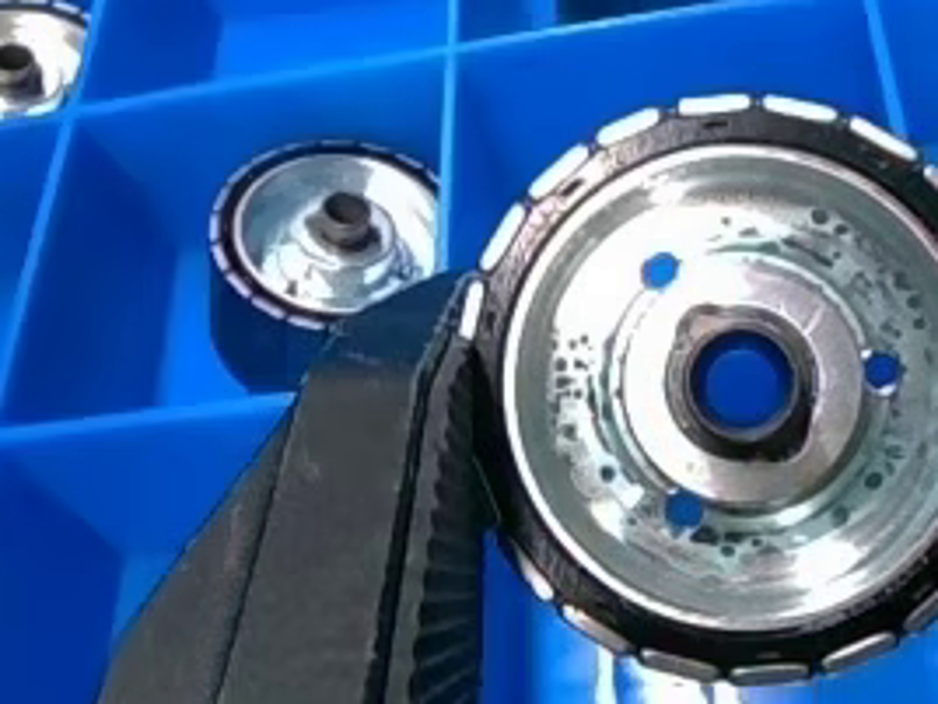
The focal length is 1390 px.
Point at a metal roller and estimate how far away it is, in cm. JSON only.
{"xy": [754, 330], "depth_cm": 9.6}
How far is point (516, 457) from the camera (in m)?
0.09
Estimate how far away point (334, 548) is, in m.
0.07
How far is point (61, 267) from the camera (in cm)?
17.6
